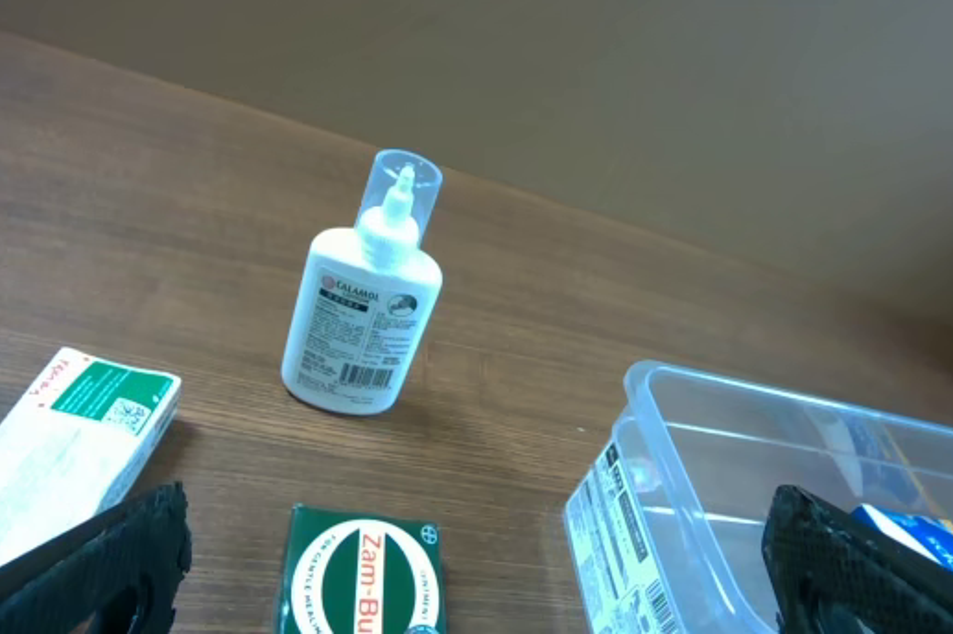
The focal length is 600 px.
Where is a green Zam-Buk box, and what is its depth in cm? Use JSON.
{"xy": [362, 570], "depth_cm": 22.4}
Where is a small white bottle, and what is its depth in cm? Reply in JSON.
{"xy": [371, 284], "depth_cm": 26.4}
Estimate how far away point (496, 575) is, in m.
0.275
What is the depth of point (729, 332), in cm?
55.7
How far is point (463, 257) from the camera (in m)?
0.483
